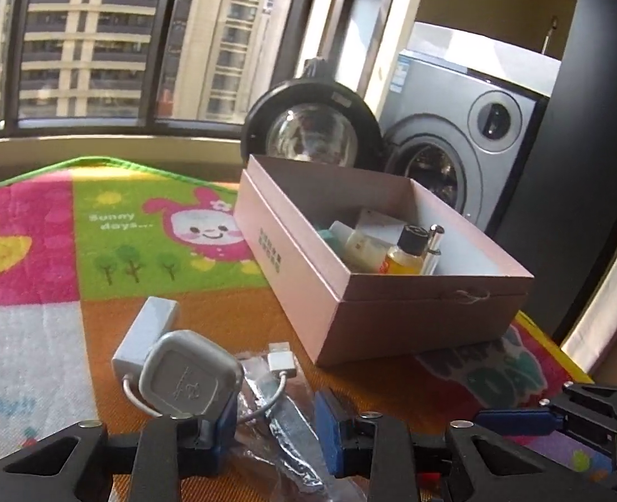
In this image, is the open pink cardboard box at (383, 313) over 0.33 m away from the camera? no
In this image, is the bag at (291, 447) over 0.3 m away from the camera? no
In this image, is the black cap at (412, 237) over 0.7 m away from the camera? no
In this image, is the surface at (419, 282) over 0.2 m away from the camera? yes
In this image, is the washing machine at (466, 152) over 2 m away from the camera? no
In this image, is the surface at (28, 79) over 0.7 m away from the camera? yes
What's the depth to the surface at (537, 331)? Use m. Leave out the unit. 0.408
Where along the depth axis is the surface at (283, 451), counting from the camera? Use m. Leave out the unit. 0.172
